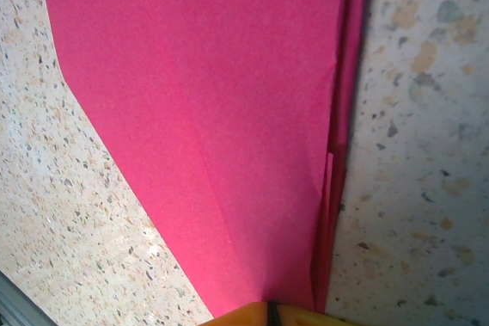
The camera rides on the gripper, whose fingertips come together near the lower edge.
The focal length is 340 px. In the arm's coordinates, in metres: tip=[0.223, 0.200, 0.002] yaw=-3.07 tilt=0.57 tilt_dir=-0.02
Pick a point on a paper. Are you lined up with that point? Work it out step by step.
Paper: pixel (213, 90)
Where the gripper would land: (277, 319)
Gap right in the picture ≈ -0.014 m
Gap up in the picture ≈ 0.061 m
Picture right, in the arm's axes = (cos(yaw), sin(yaw)) = (cos(-3.07), sin(-3.07)) = (-0.997, -0.072)
Picture up, in the arm's axes = (-sin(yaw), cos(yaw)) = (0.072, -0.997)
Move = gap right × picture right + gap up × picture up = -0.014 × (-0.997, -0.072) + 0.061 × (0.072, -0.997) = (0.018, -0.060) m
Target = tip + move = (0.223, 0.200) + (0.018, -0.060) = (0.241, 0.140) m
Distance to move = √(0.018² + (-0.060)²) = 0.063 m
Lined up (within 0.02 m)? 0.063 ≥ 0.02, so no
